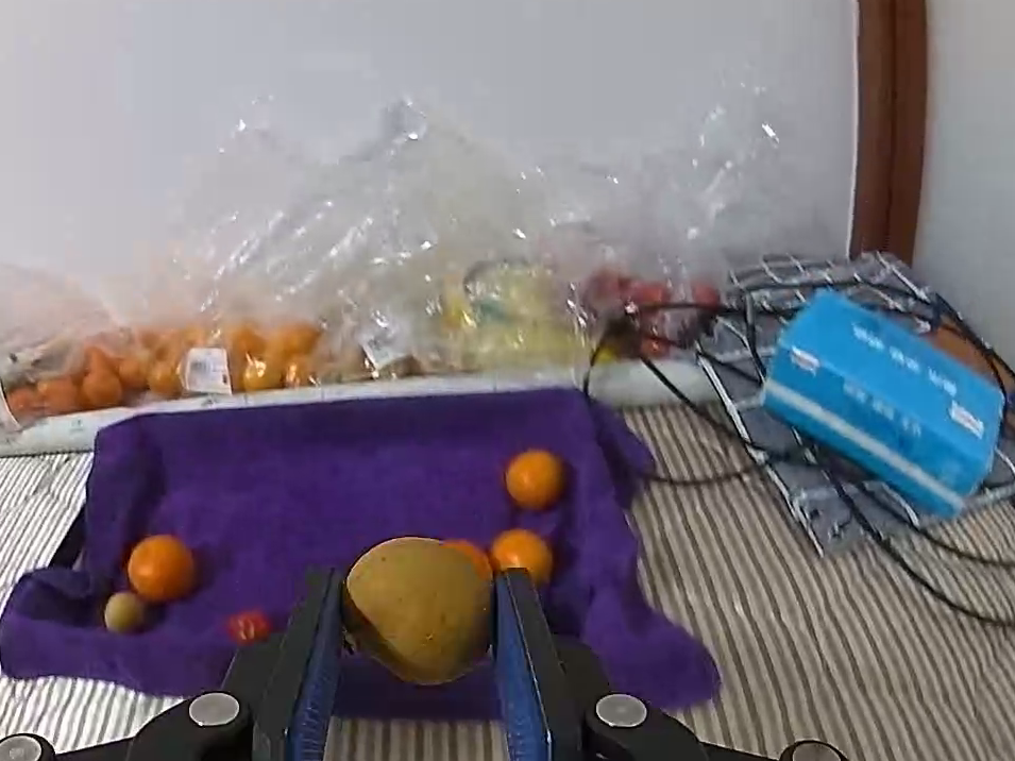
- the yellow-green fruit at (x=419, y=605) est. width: 1.1 in
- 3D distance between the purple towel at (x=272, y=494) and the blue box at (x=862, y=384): 15.0 in
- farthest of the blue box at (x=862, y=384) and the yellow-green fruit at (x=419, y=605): the blue box
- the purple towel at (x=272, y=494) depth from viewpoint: 17.0 in
